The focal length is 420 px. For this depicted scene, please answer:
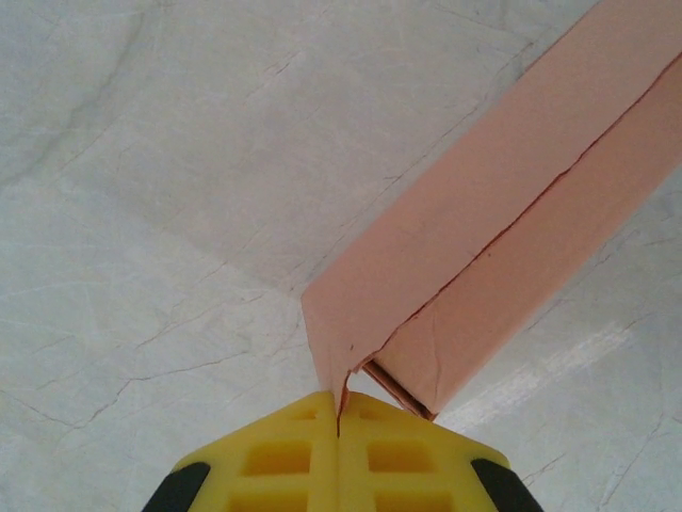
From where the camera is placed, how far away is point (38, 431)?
0.675 ft

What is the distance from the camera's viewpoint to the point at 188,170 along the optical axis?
209 mm

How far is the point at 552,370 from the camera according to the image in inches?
8.14

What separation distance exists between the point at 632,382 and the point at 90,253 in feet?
0.914

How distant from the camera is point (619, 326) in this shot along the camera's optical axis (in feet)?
0.680

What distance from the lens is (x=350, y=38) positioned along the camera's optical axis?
211 mm

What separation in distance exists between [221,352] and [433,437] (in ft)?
0.512

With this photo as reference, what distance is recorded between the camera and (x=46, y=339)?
8.14 inches

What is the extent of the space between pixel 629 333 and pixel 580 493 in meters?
0.083

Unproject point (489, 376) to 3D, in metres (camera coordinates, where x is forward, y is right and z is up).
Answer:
(0.207, 0.077, -0.059)

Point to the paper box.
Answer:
[501,213]

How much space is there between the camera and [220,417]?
206mm

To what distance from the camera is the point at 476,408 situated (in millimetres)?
206

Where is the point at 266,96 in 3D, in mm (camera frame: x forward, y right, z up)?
(210, -34, 81)

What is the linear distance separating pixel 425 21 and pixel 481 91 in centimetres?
4.5
